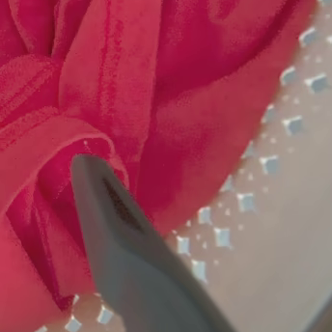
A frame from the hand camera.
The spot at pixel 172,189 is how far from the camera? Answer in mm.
Approx. 165 mm.
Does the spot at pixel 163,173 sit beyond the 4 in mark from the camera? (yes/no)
Yes.
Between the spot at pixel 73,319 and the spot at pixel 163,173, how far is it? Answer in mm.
Approx. 61 mm.
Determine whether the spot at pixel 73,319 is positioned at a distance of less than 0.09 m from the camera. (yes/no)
No.
